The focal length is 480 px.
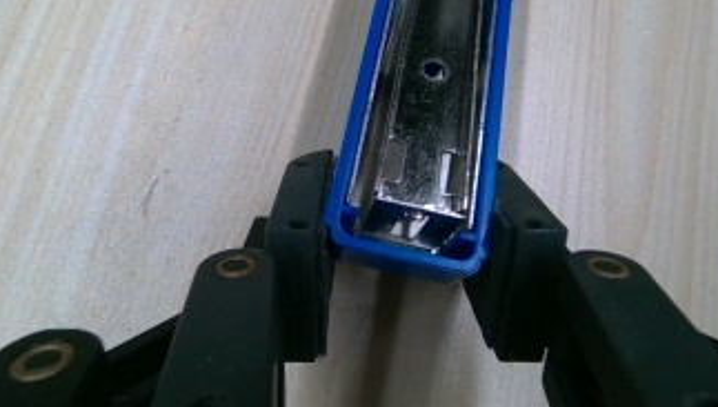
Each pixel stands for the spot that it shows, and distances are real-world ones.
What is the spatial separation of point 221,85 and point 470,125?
67 millimetres

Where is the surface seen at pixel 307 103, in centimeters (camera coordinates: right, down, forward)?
(-1.3, -2.5, 12.1)

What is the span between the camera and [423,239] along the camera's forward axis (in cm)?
8.2

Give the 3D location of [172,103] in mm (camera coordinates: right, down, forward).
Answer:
(-46, -25, 119)

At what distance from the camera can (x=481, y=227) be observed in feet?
0.26

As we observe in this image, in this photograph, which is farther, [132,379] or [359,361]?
[359,361]

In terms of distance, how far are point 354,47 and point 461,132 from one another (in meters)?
0.06

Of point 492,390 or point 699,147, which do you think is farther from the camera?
point 699,147

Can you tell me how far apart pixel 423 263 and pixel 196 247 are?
0.06 metres

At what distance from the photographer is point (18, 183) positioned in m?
0.11

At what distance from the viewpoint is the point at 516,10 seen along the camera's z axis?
134 millimetres

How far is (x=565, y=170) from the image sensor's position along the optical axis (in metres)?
0.12

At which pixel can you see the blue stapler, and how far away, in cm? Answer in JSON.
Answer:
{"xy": [430, 94], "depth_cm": 8.6}

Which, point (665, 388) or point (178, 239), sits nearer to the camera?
point (665, 388)

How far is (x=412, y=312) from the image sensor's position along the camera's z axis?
4.30 inches

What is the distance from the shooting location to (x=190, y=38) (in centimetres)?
12.4

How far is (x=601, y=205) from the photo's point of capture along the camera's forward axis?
0.12 m

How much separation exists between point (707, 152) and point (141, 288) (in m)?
0.15
